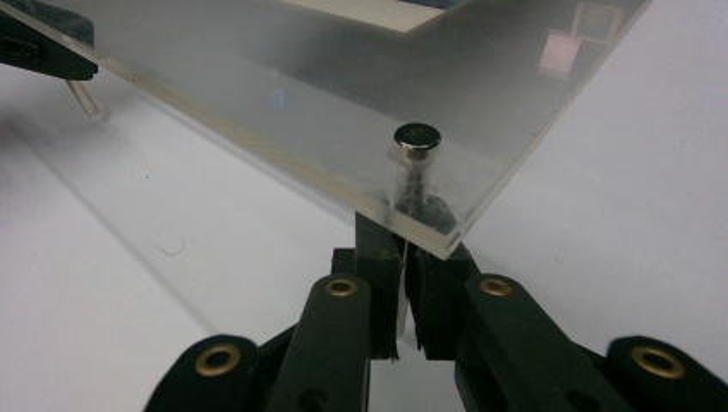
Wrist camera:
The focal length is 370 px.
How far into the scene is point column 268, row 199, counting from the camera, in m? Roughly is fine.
Somewhere near 0.16 meters.

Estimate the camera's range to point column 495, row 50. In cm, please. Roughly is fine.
It's roughly 17 centimeters from the lens.

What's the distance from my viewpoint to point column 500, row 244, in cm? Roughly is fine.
Somewhere near 13 centimeters.

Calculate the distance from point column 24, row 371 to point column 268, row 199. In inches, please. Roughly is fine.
Close to 4 inches.

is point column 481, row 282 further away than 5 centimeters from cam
Yes

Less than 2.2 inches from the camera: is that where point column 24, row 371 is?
No

